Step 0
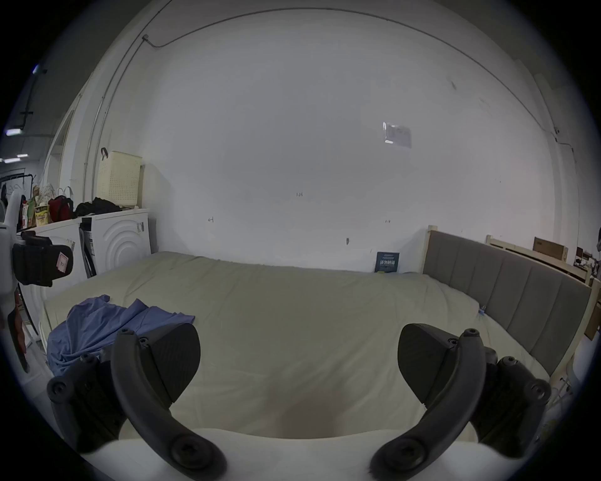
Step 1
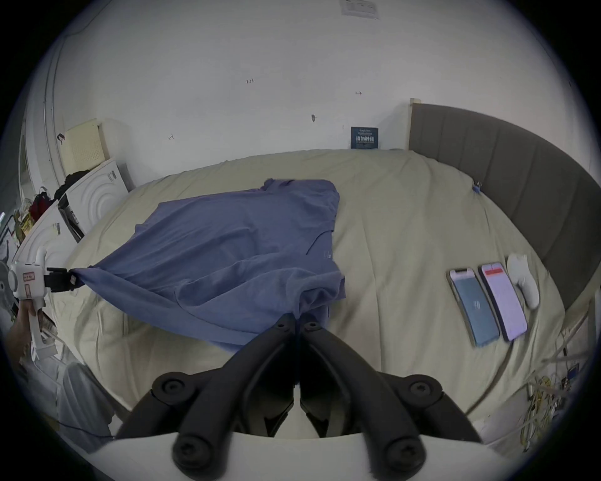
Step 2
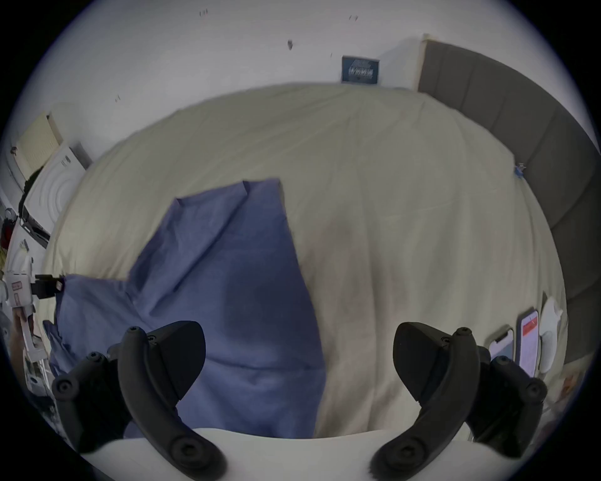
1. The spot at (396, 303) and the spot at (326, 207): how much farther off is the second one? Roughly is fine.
Around 2 inches.
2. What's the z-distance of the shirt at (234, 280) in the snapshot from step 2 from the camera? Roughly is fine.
Around 6 inches.
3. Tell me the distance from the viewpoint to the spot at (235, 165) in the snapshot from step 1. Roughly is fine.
Around 32 inches.
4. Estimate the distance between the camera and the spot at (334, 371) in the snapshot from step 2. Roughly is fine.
Around 4 inches.
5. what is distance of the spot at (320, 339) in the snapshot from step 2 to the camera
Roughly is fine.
Around 5 inches.
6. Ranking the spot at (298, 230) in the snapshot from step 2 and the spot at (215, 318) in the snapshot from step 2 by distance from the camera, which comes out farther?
The spot at (298, 230) in the snapshot from step 2.
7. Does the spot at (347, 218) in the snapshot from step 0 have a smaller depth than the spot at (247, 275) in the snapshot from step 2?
No.
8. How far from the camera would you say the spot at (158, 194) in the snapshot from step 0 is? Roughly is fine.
Around 47 inches.
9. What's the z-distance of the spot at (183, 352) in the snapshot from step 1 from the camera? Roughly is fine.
Around 7 inches.
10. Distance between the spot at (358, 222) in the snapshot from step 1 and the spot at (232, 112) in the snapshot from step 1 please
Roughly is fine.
Around 41 inches.
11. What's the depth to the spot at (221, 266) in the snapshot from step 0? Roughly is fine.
Around 39 inches.
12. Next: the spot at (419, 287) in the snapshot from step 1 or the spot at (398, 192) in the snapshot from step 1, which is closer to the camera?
The spot at (419, 287) in the snapshot from step 1.
